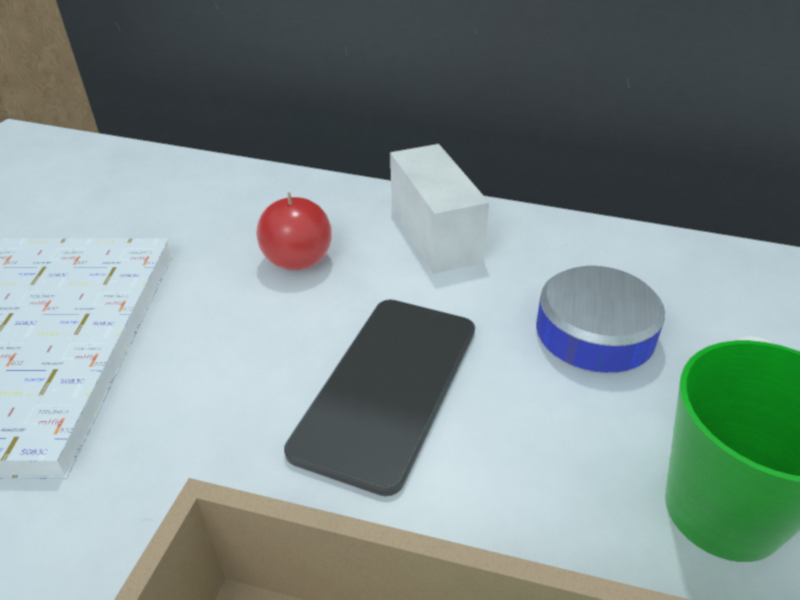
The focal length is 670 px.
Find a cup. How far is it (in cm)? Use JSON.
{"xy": [752, 424], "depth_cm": 37.5}
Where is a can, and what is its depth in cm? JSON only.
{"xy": [599, 319], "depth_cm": 45.0}
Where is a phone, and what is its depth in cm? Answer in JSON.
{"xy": [382, 398], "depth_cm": 43.3}
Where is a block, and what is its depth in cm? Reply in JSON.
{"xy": [439, 208], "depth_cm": 51.6}
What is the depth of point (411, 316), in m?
0.49
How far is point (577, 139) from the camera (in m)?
0.72
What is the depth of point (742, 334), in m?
0.49
